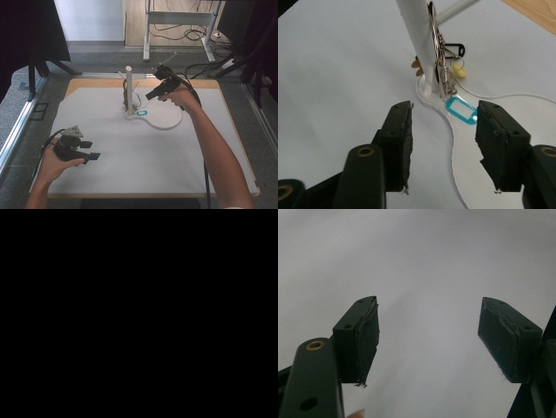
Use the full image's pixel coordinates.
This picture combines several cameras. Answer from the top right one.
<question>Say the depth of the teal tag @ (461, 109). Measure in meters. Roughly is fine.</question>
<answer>Roughly 0.26 meters from the viewpoint.</answer>
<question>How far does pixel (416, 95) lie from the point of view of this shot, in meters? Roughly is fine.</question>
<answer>0.30 meters from the camera.</answer>
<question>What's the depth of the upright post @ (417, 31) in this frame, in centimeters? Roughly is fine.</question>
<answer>It's 16 centimeters away.</answer>
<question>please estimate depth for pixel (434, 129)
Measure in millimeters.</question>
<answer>The camera is 277 millimeters from pixel (434, 129).</answer>
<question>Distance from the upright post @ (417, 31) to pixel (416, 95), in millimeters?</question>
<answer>I get 142 millimeters.</answer>
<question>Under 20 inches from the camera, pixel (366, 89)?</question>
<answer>yes</answer>
